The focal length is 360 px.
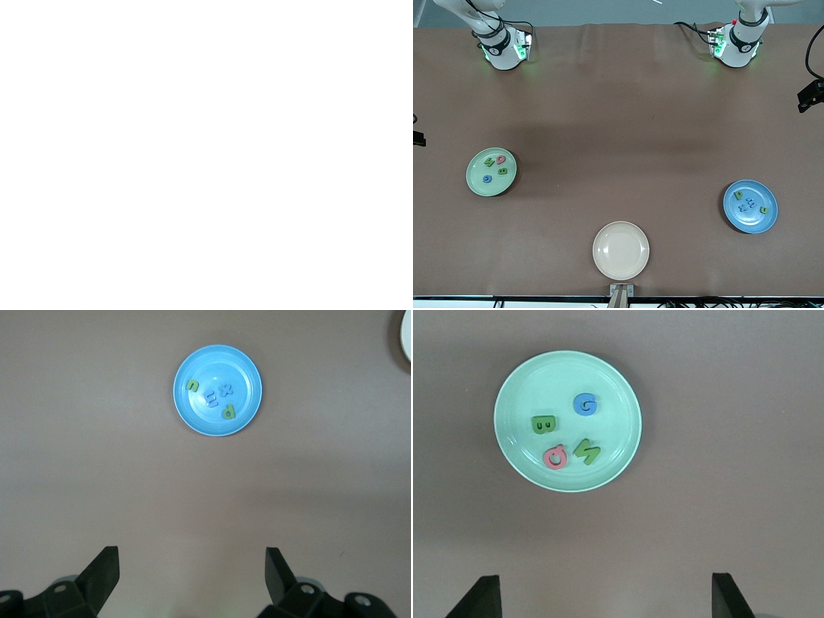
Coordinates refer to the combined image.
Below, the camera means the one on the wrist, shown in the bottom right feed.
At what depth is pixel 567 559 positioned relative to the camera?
0.592 metres

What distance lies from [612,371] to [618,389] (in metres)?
0.030

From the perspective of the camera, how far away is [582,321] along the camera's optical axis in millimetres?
459

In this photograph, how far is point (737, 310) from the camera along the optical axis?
454 millimetres

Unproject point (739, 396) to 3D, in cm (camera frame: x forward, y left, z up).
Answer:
(49.5, -17.0, 9.5)

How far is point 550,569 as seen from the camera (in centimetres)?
60.0

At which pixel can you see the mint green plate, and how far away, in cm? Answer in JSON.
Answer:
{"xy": [522, 389], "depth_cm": 48.6}

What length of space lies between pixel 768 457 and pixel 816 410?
95mm

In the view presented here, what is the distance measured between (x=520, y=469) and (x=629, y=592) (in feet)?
0.929

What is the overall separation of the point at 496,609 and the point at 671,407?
398mm

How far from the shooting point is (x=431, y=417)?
19.89 inches

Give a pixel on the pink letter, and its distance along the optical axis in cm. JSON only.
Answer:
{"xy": [555, 456], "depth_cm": 52.1}

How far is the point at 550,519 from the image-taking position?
0.565m

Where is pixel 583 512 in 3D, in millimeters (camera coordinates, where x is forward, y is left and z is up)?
(561, 53, -74)

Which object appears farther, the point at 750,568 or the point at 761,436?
the point at 750,568

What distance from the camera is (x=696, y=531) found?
57.5 centimetres

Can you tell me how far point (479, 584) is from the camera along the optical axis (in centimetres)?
14.2

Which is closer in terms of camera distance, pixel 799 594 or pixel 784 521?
pixel 784 521
